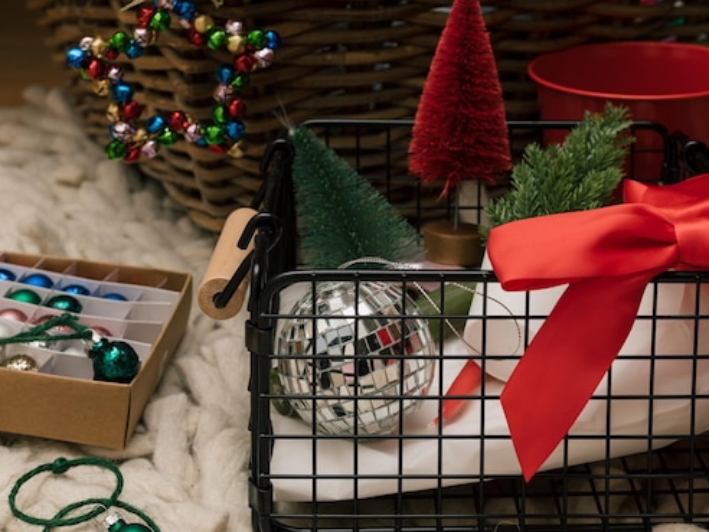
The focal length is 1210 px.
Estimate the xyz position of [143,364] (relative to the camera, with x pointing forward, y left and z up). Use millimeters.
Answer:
(774, 135, -63)

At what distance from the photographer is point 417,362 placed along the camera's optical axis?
67 centimetres

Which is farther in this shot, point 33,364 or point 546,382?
point 33,364

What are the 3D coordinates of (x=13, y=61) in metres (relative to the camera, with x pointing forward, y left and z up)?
(1.57, 0.44, 0.27)

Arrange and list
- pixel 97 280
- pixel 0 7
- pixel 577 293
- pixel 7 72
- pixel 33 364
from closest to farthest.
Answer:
pixel 577 293 → pixel 33 364 → pixel 97 280 → pixel 7 72 → pixel 0 7

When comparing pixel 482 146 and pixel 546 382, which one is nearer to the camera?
pixel 546 382

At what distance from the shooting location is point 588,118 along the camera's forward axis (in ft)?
2.43

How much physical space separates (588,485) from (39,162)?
2.20ft

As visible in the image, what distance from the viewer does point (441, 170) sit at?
0.80 m

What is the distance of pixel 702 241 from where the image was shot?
596 millimetres

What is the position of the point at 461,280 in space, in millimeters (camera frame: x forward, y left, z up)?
(601, -53, -7)

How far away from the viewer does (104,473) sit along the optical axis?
0.73m

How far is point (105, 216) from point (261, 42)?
0.28 m

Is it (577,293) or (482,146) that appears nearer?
(577,293)

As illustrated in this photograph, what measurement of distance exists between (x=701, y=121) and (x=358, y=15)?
26cm

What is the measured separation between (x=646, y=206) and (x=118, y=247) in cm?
54

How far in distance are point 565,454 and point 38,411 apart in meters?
0.32

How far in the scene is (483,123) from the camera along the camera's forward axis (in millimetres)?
786

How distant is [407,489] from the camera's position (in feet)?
2.18

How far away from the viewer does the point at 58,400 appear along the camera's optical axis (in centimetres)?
74

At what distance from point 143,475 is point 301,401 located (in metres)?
0.13

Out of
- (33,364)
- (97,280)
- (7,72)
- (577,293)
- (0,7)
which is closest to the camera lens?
(577,293)

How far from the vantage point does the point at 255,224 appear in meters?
0.64
